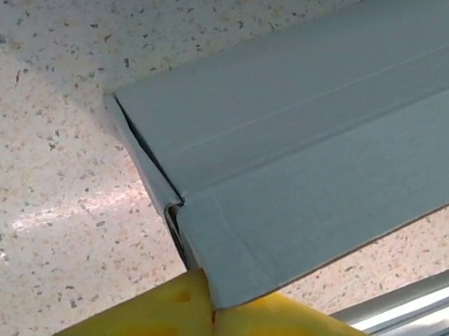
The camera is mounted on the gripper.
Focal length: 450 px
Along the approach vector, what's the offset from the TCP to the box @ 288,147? around 2.1 cm
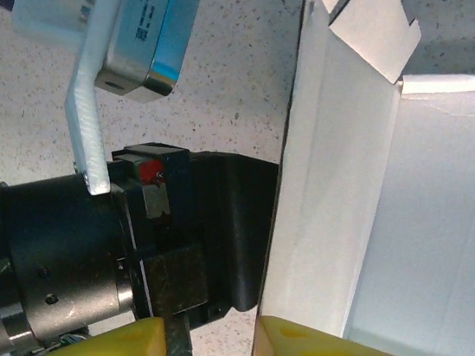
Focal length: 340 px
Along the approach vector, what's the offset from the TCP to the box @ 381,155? around 14.9 cm
